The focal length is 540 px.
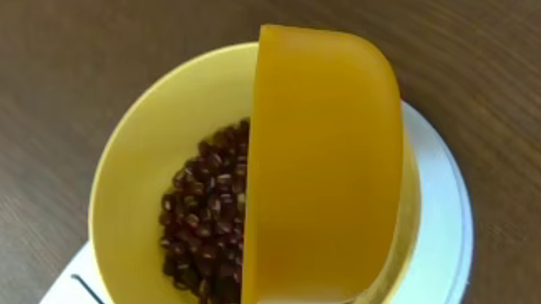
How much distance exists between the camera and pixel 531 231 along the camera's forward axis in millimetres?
242

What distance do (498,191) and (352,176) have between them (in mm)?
170

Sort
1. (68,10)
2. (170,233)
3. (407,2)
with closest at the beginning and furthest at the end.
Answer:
(170,233) → (407,2) → (68,10)

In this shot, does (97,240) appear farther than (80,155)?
No

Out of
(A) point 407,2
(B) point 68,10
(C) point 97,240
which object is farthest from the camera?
(B) point 68,10

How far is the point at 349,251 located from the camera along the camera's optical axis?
104 millimetres

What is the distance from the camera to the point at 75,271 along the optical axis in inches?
10.37

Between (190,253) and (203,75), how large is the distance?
0.07 meters

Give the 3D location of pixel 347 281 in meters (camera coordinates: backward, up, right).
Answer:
(-0.104, -0.025, 0.015)

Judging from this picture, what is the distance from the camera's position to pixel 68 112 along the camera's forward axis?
1.054 ft

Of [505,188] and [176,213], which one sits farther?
[505,188]

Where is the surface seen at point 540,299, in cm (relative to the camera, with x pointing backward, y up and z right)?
(-23.3, -6.4, 11.7)

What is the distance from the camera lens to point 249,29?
0.31 meters

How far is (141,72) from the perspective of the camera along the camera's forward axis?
31.8 centimetres

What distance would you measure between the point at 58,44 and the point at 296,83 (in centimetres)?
27.4

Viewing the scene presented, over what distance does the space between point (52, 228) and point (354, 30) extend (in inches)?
7.87

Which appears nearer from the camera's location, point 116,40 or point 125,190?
point 125,190

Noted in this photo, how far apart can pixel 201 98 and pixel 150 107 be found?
0.02m

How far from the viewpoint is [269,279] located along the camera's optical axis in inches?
4.00

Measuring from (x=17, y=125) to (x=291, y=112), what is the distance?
27.2 cm

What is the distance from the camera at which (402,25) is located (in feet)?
0.95

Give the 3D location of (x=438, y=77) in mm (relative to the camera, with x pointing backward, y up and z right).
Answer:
(-275, 37, 84)

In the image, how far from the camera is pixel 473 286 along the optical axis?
240mm
